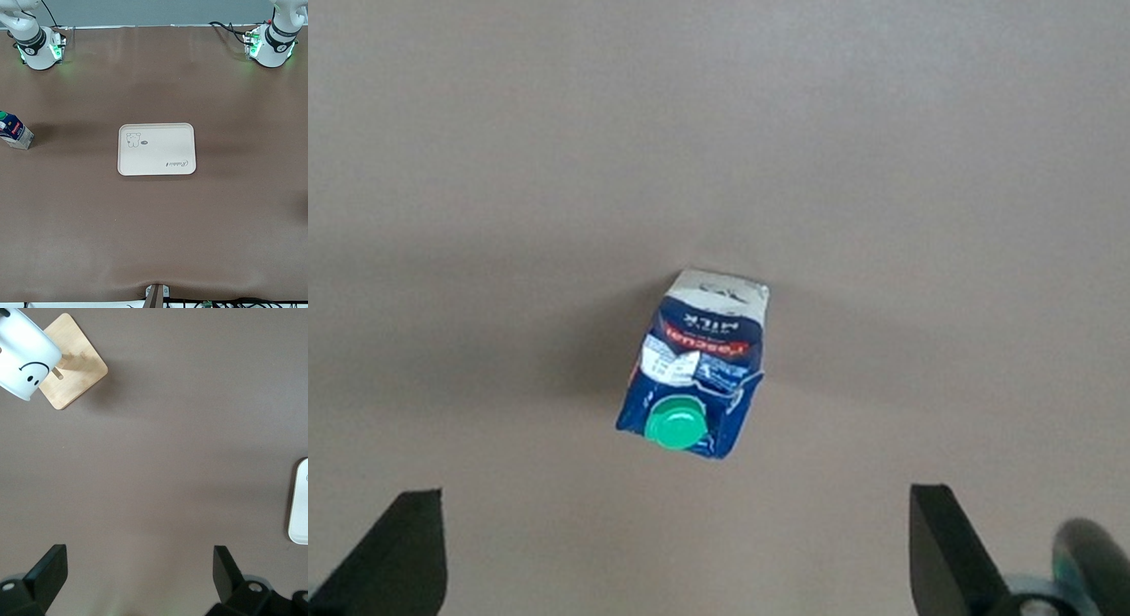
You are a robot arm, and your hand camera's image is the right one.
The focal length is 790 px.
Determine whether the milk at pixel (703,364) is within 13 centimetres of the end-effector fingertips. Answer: no
